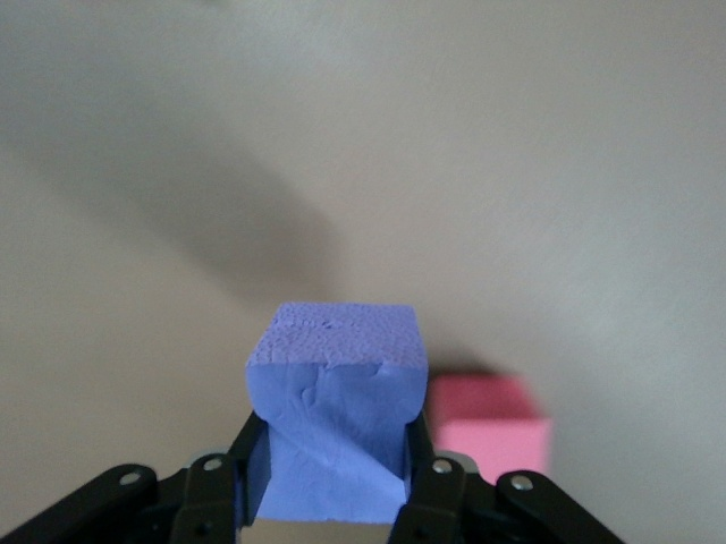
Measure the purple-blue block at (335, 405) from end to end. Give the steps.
True size ≈ 7.6 cm
Endpoints: (333, 519), (338, 304)
Apparent size = √((338 - 333)² + (519 - 304)²) = 215 px
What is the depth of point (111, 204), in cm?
29.7
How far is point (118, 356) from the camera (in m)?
0.325
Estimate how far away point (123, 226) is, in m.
0.301
